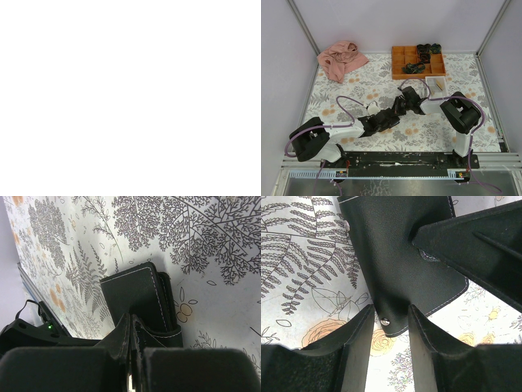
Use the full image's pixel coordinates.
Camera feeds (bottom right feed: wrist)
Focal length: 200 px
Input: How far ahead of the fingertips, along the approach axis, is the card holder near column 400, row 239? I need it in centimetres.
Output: 2.5 centimeters
